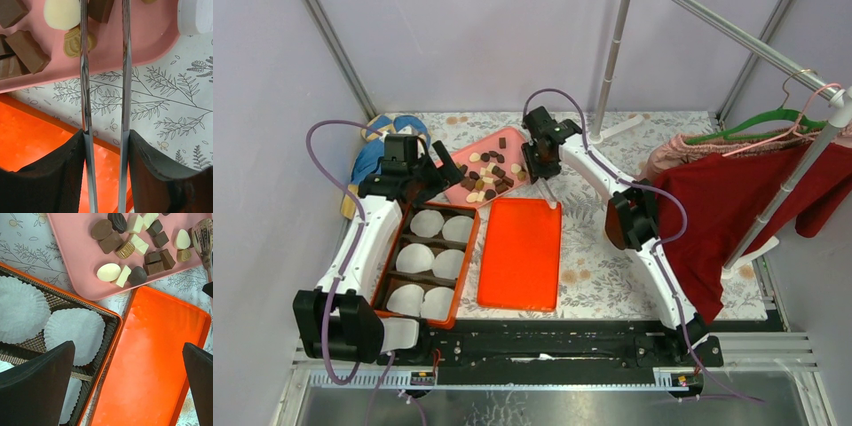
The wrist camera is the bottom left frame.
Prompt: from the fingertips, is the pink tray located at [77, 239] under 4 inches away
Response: nope

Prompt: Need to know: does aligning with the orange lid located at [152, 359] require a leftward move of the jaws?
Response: nope

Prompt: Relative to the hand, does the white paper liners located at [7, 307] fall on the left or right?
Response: left

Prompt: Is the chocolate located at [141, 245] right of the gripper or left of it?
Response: right

